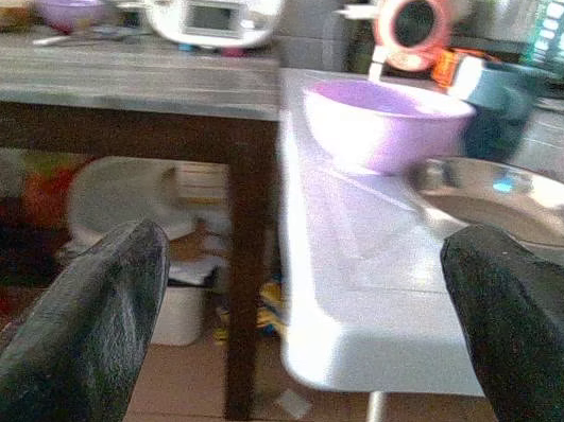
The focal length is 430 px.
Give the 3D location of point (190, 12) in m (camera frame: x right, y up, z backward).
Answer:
(-0.185, 0.404, -0.875)

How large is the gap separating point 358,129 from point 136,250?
11.16 inches

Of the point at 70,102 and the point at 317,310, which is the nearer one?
the point at 317,310

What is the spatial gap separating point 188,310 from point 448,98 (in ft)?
2.67

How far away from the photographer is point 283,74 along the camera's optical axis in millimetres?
777

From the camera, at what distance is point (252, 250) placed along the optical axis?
0.70 metres

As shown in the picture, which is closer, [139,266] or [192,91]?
[139,266]

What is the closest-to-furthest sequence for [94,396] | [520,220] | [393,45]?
1. [94,396]
2. [520,220]
3. [393,45]

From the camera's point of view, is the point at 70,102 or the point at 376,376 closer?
the point at 376,376

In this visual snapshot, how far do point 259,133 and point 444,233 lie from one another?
0.36m

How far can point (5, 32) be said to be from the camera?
2.923 feet

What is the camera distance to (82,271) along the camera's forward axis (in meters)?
0.07

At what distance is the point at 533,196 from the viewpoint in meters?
0.33

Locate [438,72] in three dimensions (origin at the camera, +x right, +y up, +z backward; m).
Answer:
(0.298, 0.264, -0.833)

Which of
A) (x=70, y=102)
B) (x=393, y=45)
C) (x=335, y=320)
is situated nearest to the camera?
(x=335, y=320)

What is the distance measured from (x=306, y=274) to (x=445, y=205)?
0.463ft

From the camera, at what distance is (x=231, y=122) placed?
0.58 m

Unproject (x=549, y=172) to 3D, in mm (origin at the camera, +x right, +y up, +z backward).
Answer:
(269, 39, -440)

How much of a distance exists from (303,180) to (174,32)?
65.2cm

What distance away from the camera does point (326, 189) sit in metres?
0.34

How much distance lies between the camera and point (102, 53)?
0.78m

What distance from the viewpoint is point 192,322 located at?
3.535 ft

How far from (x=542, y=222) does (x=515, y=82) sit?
0.418 ft
